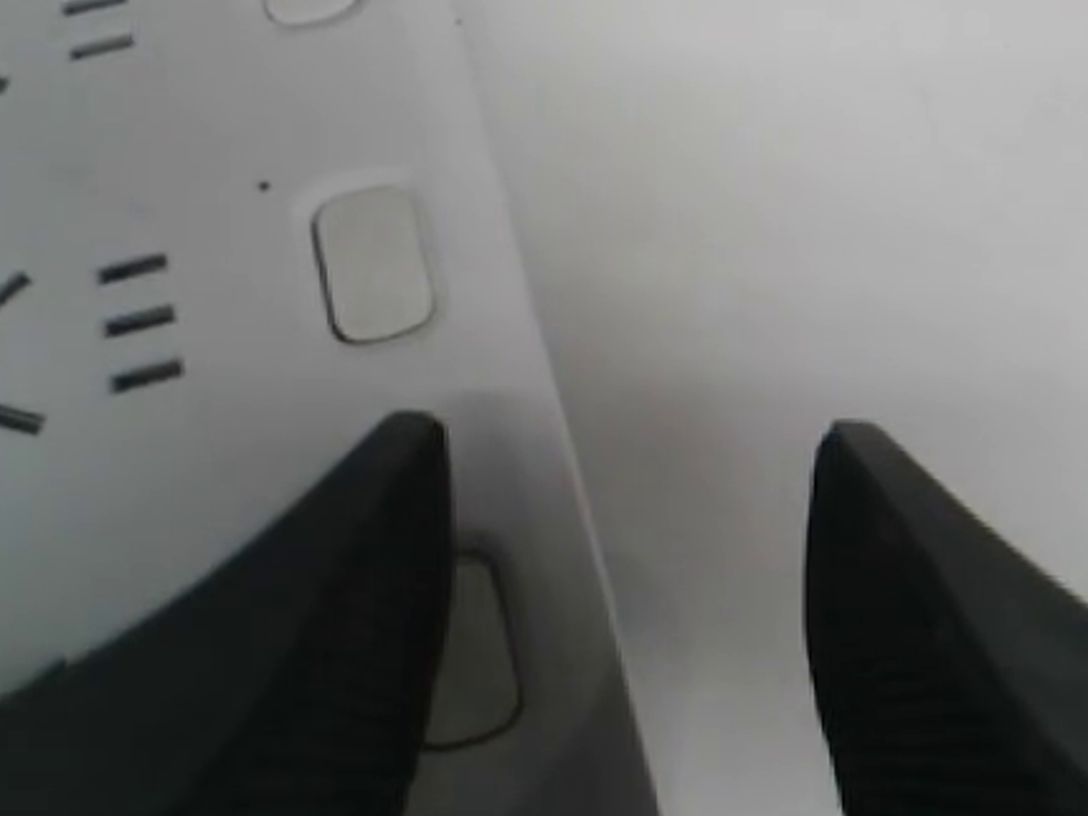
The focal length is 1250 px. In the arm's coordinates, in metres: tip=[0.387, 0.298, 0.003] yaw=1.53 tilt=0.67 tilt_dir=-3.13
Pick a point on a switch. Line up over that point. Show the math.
Switch: at (478, 650)
Spot straight below the gripper: (632, 587)
Gap right in the image ≈ -0.014 m
Gap up in the image ≈ -0.007 m
Image right, in the arm's axes = (cos(yaw), sin(yaw)) = (cos(1.53), sin(1.53)) = (0.041, 0.999)
Image up, in the arm's axes = (-sin(yaw), cos(yaw)) = (-0.999, 0.041)
Move = gap right × image right + gap up × image up = -0.014 × (0.041, 0.999) + (-0.007) × (-0.999, 0.041) = (0.006, -0.014) m
Target = tip + move = (0.387, 0.298) + (0.006, -0.014) = (0.393, 0.284) m
Length of the move = √(0.006² + (-0.014)²) = 0.015 m
Lined up to begin with (within 0.02 m)? 0.015 < 0.02, so yes
